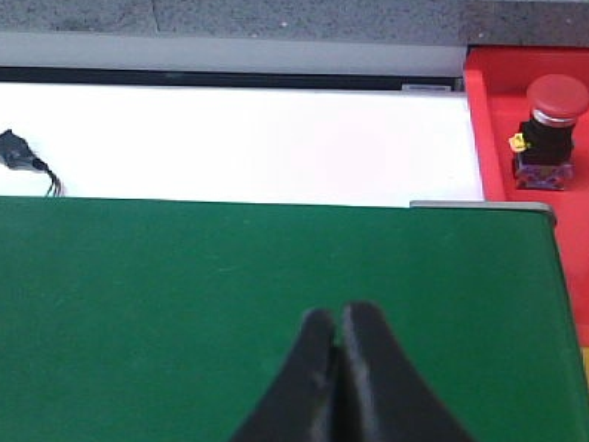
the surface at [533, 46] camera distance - 50.2 cm
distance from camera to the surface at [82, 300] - 36.6 cm
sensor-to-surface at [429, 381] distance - 33.0 cm
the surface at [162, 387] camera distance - 33.6 cm
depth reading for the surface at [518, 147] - 46.1 cm
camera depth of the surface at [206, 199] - 49.2 cm
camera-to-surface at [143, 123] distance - 54.0 cm
